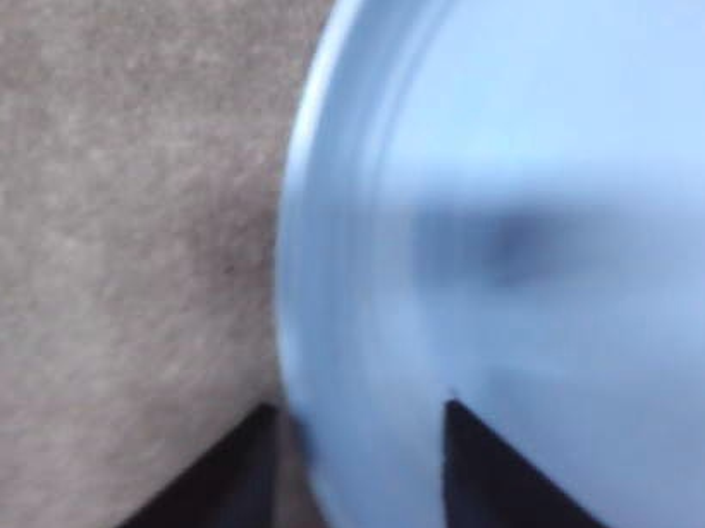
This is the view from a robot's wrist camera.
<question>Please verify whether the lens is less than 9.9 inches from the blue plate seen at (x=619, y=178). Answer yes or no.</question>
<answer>yes</answer>
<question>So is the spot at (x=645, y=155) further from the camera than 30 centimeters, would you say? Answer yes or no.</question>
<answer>no</answer>
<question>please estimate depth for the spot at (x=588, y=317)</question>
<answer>around 15.5 centimeters</answer>
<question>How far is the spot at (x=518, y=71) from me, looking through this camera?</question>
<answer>around 13.8 centimeters</answer>
